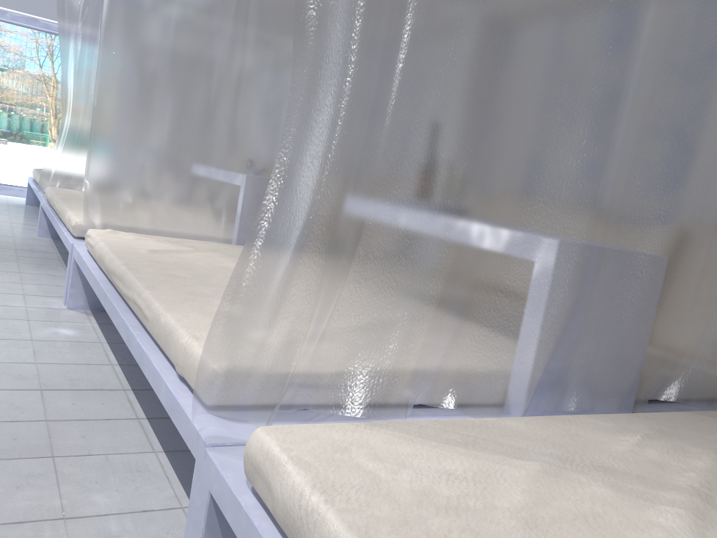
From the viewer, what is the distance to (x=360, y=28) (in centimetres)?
108

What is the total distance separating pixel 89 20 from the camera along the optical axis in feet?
15.9

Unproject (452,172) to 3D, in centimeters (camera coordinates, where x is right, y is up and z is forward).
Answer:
(18, 19, 126)

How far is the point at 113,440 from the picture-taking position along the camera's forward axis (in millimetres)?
1765

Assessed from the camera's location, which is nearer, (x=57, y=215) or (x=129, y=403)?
(x=129, y=403)

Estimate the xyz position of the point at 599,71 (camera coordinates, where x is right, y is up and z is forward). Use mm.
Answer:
(513, 419, 1385)

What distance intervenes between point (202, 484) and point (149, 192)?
2.28 metres

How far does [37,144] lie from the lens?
8877 millimetres

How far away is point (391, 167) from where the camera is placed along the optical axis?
1226 mm

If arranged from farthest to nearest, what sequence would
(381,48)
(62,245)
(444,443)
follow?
(62,245) > (381,48) > (444,443)

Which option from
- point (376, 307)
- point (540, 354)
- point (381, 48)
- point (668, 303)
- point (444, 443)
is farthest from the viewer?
point (668, 303)

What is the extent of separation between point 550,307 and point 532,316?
0.14ft

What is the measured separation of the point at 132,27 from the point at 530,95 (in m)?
2.25

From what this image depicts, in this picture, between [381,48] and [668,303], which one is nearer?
[381,48]

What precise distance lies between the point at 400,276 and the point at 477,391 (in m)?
0.35

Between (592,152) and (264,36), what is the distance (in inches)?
89.4

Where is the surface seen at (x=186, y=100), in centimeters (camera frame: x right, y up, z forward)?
(-83, 82, 314)

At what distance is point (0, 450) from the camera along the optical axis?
1.60 meters

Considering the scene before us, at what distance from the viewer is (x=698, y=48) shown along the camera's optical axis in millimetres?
1570

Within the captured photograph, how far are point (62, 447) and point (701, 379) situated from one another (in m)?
1.73

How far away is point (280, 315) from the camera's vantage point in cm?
113

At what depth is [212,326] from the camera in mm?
1141

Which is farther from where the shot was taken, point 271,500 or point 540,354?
point 540,354
